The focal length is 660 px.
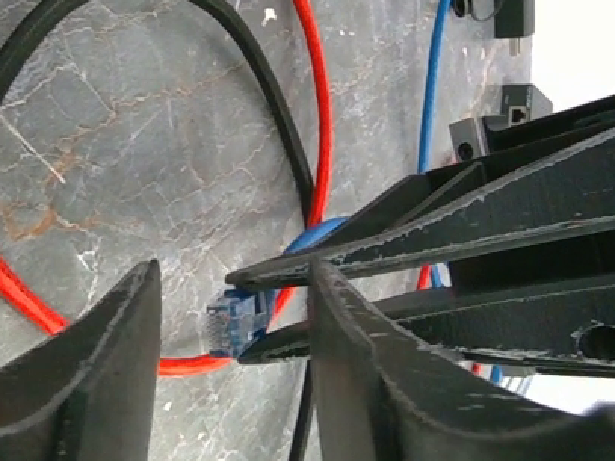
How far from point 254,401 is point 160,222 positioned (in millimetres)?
101

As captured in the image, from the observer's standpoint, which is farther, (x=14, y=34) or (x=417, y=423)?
(x=14, y=34)

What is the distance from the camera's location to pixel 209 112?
23.3cm

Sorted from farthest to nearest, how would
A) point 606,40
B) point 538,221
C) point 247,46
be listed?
point 606,40 > point 247,46 > point 538,221

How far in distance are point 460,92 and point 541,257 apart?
1.116ft

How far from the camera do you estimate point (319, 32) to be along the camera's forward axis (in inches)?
11.70

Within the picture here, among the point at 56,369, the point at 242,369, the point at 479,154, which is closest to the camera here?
the point at 56,369

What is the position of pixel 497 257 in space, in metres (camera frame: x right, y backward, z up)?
(0.049, -0.177, -0.007)

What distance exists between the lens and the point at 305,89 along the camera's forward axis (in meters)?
0.292

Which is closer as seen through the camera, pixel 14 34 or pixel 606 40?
pixel 14 34

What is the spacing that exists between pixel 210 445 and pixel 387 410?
19.6 cm

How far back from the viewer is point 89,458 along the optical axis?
7.6 cm

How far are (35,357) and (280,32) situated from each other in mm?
207

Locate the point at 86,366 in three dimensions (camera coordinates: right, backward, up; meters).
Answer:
(-0.030, -0.086, -0.018)

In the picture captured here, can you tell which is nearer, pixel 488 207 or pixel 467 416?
pixel 467 416

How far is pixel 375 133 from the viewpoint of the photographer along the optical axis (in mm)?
364

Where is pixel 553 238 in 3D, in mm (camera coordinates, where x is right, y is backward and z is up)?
(53, -148, -1)

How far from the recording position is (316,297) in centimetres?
13.1

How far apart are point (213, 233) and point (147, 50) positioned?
7.3 centimetres

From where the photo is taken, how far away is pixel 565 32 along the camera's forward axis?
2.289ft

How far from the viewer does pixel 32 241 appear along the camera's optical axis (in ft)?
0.561

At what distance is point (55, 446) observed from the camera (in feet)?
0.202

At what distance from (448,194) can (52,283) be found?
0.112m
